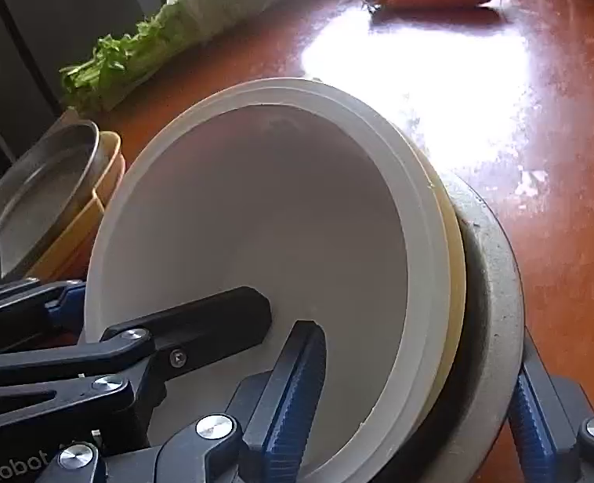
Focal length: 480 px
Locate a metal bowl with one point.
(487, 300)
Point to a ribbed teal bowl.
No ribbed teal bowl in view.
